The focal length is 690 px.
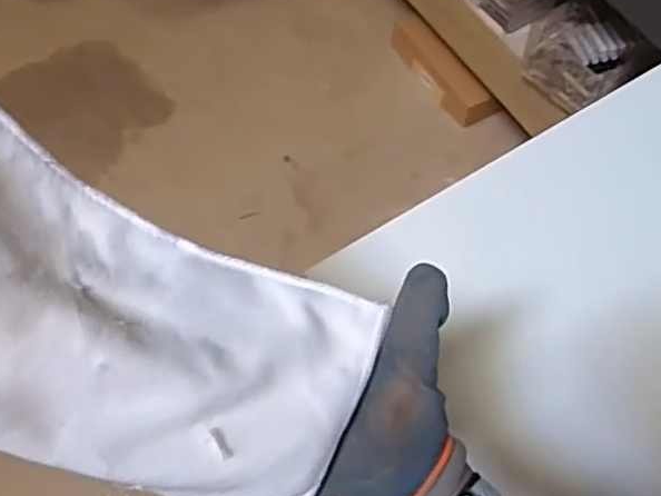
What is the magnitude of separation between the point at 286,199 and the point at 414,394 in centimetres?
135.5

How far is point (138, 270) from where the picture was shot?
36.7 cm

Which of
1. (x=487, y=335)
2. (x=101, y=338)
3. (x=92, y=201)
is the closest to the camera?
(x=101, y=338)

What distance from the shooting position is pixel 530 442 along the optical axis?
0.622 meters

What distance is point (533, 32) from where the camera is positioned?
1.339m

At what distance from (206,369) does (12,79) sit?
1.832 metres

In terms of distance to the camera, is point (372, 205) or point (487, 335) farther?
point (372, 205)

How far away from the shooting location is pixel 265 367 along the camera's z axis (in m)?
0.366

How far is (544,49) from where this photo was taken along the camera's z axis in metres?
1.329

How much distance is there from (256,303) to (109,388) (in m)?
0.088

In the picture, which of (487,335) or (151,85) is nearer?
(487,335)

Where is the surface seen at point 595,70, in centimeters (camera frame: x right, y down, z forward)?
(51.0, -34.0, 127.8)

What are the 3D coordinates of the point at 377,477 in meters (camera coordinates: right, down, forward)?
(0.026, 0.122, 0.367)

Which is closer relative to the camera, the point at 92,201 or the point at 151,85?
the point at 92,201

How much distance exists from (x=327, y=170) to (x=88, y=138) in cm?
63.0

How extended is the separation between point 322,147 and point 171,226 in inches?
16.96

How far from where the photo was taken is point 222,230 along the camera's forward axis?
1769mm

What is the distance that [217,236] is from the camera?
5.813 ft

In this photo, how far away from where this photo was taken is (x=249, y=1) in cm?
206.2

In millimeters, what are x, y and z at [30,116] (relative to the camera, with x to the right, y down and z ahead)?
(-759, -338, 1838)

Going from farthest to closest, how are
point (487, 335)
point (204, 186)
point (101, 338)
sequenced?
point (204, 186)
point (487, 335)
point (101, 338)

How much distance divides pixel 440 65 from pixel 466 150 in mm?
259

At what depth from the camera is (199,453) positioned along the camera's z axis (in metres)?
0.339
